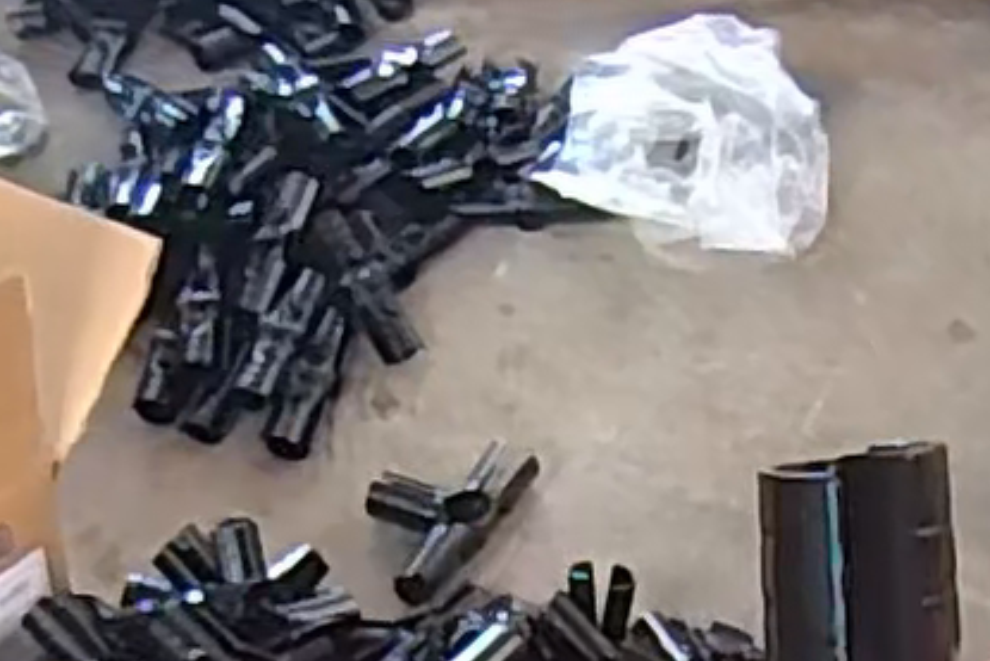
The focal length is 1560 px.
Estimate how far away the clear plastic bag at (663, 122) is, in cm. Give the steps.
Opposite edges: (532, 174), (831, 172)
Real span ≈ 24.6 cm
Span in the image = √((831 − 532)² + (174 − 172)²) = 299 px
Distance = focal length × real span ÷ span in the image = 1560 × 24.6 ÷ 299 = 128.3 cm
